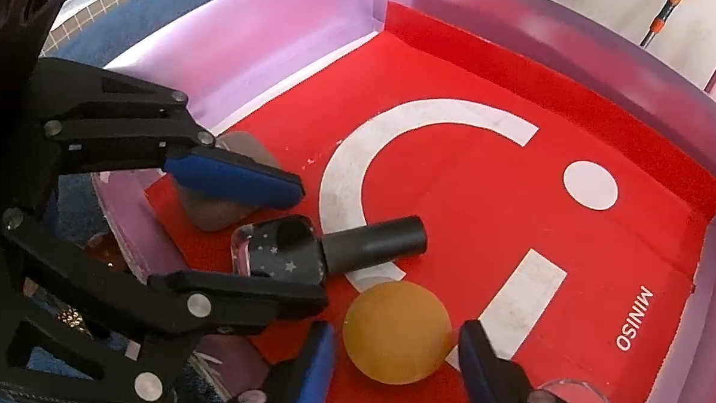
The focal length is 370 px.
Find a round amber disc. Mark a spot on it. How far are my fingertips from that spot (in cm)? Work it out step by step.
Where the fingertips would meet: at (397, 338), depth ~ 12.9 cm
Round amber disc: at (398, 336), depth ~ 11.6 cm
Forward = object depth - fingertip depth = 11.6 - 12.9 = -1.3 cm
Right of the fingertips ~ 0.0 cm
Down from the fingertips ~ -0.5 cm
Total distance = sqrt(forward**2 + right**2 + down**2) = sqrt((-1.3)**2 + 0.0**2 + (-0.5)**2) = 1.4 cm
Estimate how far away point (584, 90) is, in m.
0.175
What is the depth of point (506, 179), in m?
0.178
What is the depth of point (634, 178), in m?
0.174
